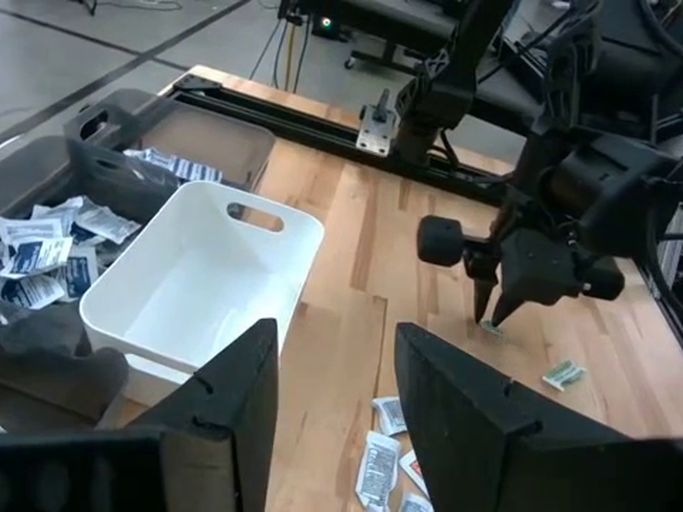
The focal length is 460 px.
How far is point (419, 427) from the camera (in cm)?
9.0
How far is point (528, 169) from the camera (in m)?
0.392
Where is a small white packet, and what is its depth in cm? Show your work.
Position in the image: (376, 481)
Endpoints: (360, 468), (396, 476)
Span in the image = √((396 - 360)² + (476 - 468)²) = 37 px
Real span ≈ 2.7 cm
Depth = focal length × real span / span in the image = 460 × 2.7 / 37 = 33.6 cm
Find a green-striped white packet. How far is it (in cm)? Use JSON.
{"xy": [567, 374], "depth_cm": 46.2}
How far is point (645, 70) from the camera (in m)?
0.340
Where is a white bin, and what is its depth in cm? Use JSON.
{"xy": [208, 275], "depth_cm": 45.1}
